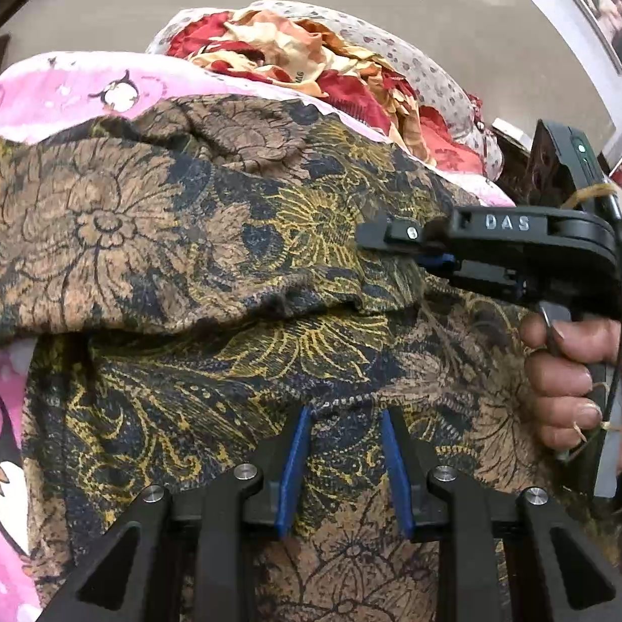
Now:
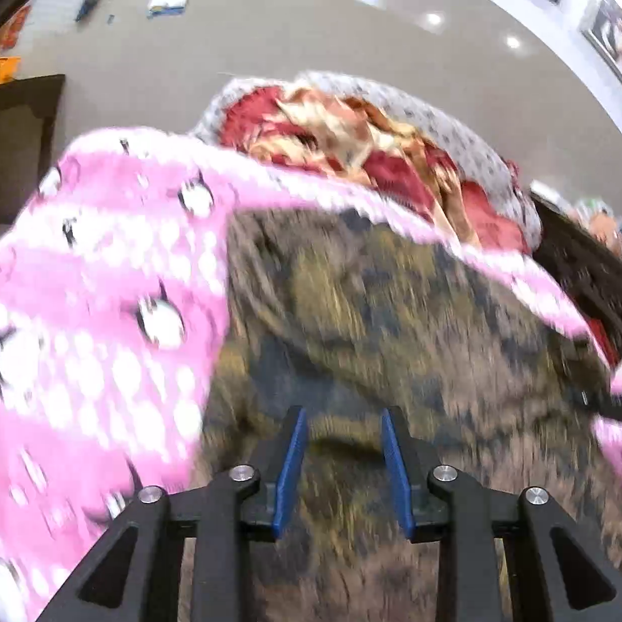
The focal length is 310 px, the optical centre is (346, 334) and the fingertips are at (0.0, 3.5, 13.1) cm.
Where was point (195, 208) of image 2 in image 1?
[116, 102]
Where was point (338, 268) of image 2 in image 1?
[277, 153]
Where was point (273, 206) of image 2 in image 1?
[204, 93]
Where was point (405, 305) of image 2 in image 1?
[358, 195]
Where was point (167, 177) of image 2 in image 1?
[90, 82]
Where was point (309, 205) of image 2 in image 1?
[247, 92]
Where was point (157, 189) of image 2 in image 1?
[78, 95]
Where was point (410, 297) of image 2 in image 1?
[364, 186]
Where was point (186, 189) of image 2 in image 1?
[109, 88]
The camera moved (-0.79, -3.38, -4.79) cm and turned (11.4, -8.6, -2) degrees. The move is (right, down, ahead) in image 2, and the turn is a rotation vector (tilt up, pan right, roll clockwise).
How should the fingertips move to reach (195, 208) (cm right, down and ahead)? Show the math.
Same point in image 1: (116, 102)
Lens distortion: too large to triangulate
Depth by eye ~ 23.2 cm
Right of the camera ~ -13.2 cm
Down from the camera ~ -11.1 cm
Offset = (right, down, depth) - fingertips = (-13.2, -11.1, 23.2) - (0.0, 3.5, 13.1) = (-13.2, -14.6, 10.1) cm
If I closed now, would that point be between the fingertips? no
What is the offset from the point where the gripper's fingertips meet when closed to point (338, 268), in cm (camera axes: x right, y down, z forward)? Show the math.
Same point in image 1: (277, 153)
Lens distortion: too large to triangulate
Depth by eye ~ 27.1 cm
Right of the camera = (x - centre x) * depth / focal length = (338 - 346) * 27.1 / 310 = -0.7 cm
Down from the camera = (y - centre y) * depth / focal length = (268 - 334) * 27.1 / 310 = -5.8 cm
Offset = (right, down, depth) - fingertips = (-0.7, -5.8, 27.1) - (0.0, 3.5, 13.1) = (-0.7, -9.3, 14.0) cm
If I closed now, would that point be between the fingertips? no
